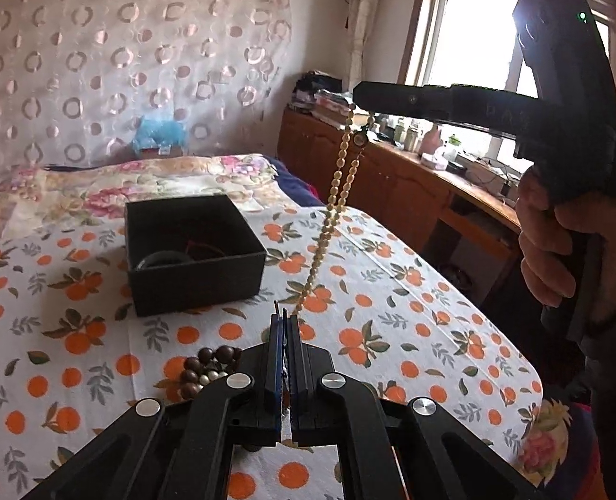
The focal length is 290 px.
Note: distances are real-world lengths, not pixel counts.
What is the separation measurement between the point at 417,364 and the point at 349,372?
0.262 ft

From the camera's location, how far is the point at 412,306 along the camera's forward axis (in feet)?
1.14

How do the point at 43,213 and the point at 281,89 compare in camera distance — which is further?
the point at 281,89

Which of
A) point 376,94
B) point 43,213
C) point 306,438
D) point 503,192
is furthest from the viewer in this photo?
point 503,192

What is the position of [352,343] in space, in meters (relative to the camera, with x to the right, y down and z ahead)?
(0.045, 0.092, 0.276)

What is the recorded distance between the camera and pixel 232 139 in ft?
6.73

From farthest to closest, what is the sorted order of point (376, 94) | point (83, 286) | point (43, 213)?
point (43, 213) → point (83, 286) → point (376, 94)

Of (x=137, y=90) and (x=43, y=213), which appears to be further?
(x=137, y=90)

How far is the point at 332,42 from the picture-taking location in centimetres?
198.7

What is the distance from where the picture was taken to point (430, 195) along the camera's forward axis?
1.33 m

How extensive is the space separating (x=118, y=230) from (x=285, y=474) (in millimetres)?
340

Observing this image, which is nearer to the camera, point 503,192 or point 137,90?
point 503,192

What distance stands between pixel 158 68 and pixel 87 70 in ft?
1.64

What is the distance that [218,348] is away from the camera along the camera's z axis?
0.21 m

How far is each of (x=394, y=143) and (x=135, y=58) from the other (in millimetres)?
1797

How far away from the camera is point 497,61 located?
4.115 feet

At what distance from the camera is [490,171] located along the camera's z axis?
135.1 centimetres

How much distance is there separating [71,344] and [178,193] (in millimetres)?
982

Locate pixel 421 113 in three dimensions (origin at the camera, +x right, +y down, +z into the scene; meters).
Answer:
(0.060, -0.070, 0.132)

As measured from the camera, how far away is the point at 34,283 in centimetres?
20.9

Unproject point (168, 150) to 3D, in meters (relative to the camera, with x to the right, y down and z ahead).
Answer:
(-0.883, -0.644, 1.634)

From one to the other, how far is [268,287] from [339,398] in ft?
0.82

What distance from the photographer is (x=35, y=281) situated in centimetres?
21.1
